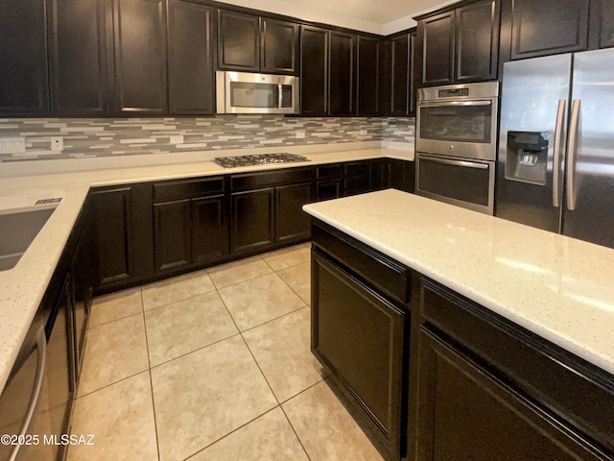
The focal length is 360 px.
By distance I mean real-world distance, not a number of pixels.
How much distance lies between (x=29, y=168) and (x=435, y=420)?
3.28 m

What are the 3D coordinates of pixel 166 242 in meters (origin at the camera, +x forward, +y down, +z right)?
(3.02, 0.10, -1.18)

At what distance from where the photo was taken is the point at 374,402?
4.74 feet

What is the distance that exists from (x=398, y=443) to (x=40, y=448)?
1.12 metres

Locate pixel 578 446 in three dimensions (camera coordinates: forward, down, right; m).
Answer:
(0.74, 0.44, 0.56)

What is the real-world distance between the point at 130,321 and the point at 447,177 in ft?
9.55

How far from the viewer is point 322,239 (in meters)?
1.74

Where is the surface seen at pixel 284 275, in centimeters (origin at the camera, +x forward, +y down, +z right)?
(323, 40, -20)

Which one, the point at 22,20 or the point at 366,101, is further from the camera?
the point at 366,101

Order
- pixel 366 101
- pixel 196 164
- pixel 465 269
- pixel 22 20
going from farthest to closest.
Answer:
pixel 366 101
pixel 196 164
pixel 22 20
pixel 465 269

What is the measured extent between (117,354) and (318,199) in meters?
2.40

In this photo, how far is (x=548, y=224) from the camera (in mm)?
2619

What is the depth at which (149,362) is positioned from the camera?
82.2 inches

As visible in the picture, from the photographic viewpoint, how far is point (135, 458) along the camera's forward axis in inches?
58.5

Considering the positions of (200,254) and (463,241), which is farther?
(200,254)

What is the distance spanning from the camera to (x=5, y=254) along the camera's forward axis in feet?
5.90

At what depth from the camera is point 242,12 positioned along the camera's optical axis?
3.31 metres

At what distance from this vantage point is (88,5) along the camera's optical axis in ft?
8.61

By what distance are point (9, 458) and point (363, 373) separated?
3.79 feet

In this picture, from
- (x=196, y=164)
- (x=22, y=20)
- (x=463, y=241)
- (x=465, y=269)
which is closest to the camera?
(x=465, y=269)

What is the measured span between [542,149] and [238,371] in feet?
8.34

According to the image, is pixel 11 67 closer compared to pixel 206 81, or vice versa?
pixel 11 67

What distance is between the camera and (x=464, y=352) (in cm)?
102
